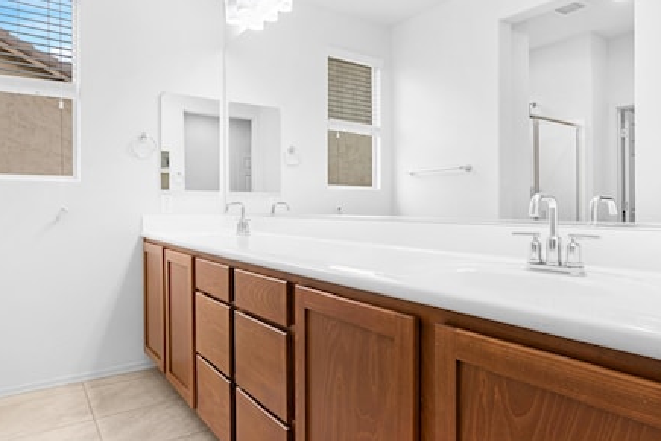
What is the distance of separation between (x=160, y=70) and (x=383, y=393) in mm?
2580

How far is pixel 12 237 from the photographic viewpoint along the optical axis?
101 inches

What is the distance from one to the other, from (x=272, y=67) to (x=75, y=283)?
1.63 meters

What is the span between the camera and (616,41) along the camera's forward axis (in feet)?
3.68

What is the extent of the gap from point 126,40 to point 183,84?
39 cm

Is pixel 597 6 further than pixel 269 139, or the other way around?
pixel 269 139

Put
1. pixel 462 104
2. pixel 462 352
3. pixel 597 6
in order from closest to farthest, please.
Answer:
1. pixel 462 352
2. pixel 597 6
3. pixel 462 104

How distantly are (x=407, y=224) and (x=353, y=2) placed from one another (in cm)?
96

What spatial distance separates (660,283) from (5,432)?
8.43ft

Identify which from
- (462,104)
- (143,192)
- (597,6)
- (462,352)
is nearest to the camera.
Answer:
(462,352)

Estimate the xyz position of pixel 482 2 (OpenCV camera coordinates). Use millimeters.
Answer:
(491, -704, 1446)

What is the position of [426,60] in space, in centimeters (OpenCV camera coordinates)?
(35, -58, 165)

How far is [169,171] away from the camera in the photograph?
2.94m

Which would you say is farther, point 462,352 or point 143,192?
point 143,192

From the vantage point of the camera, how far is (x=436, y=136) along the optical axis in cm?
162

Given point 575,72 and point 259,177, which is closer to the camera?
point 575,72

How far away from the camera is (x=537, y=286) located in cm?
110

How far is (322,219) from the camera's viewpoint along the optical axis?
7.23ft

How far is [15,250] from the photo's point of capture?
258 cm

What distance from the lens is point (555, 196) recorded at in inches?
49.8

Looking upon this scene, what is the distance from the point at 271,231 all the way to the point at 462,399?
1952 mm

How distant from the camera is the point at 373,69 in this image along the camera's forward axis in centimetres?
185

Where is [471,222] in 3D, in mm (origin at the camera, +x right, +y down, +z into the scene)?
(461, 6, 1496)
